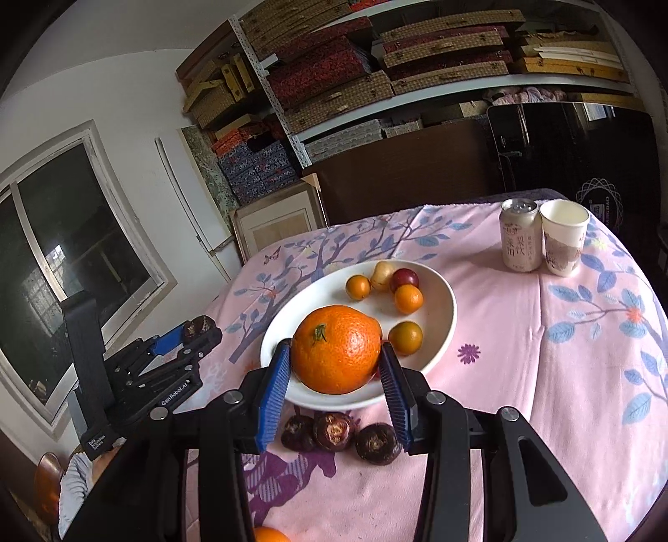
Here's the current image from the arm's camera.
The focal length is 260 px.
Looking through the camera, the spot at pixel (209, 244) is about 143.7 centimetres away.
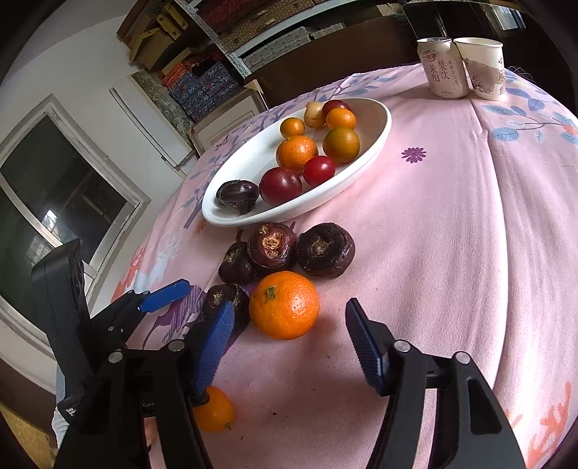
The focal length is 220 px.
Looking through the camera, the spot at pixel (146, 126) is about 108.4 centimetres away.
